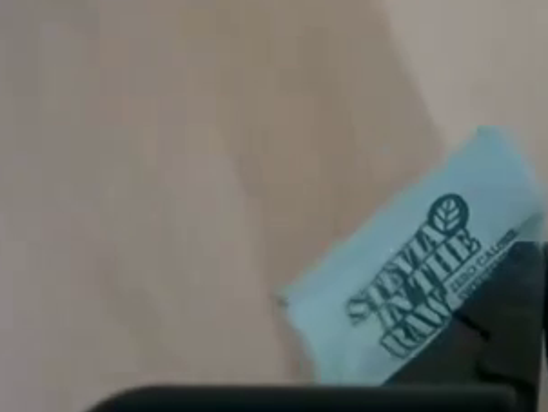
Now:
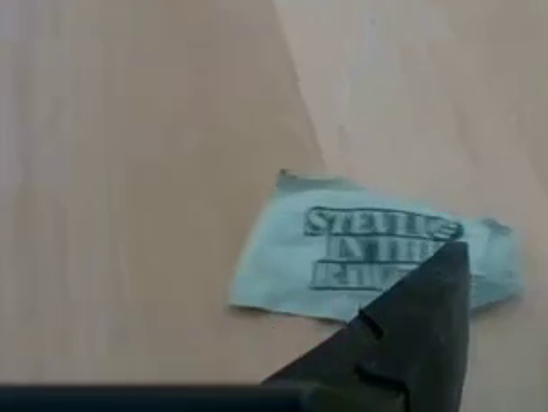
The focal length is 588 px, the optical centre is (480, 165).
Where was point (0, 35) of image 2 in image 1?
out of view
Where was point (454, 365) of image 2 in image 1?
on the gripper
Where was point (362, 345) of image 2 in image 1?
on the gripper
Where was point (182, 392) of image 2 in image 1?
on the gripper
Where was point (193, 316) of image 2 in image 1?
out of view
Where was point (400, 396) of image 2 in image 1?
on the gripper
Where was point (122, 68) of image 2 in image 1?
out of view
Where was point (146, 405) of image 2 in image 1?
on the gripper
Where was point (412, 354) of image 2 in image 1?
on the gripper
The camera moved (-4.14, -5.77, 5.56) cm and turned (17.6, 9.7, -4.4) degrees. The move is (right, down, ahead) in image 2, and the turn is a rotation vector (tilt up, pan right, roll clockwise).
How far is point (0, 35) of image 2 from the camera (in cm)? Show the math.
Match in image 1: out of view, so can't triangulate
Depth ≈ 15.5 cm
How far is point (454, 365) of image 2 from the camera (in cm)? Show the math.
Match in image 1: it moves with the camera, so can't triangulate
Depth ≈ 8.7 cm
